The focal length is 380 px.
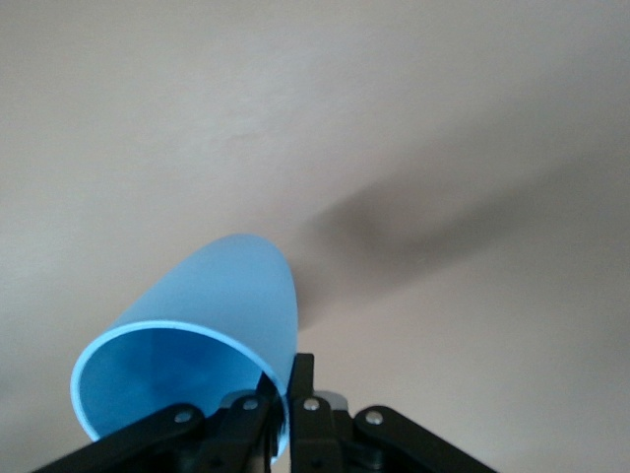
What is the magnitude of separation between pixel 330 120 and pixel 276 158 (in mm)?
61

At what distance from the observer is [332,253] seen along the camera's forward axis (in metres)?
0.38

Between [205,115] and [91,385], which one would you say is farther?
[205,115]

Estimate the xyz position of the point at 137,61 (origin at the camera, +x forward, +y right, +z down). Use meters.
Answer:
(0.348, -0.166, -0.163)

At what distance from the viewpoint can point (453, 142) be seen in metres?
0.34

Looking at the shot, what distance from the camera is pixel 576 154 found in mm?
326

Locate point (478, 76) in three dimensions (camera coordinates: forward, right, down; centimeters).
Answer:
(31.8, 13.6, -13.6)

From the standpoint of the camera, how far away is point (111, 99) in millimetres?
361

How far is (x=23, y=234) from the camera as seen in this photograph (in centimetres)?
41.7

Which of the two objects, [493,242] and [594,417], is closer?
[493,242]

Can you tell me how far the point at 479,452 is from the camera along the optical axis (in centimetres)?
42.5

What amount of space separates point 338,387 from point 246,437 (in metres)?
0.34

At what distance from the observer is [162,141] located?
367 mm

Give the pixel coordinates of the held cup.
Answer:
[198, 336]

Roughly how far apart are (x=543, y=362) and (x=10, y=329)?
60.8cm

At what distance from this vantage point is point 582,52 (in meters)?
0.30

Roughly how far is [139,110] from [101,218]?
122 millimetres

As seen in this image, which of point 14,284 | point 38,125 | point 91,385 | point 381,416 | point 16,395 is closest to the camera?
point 381,416
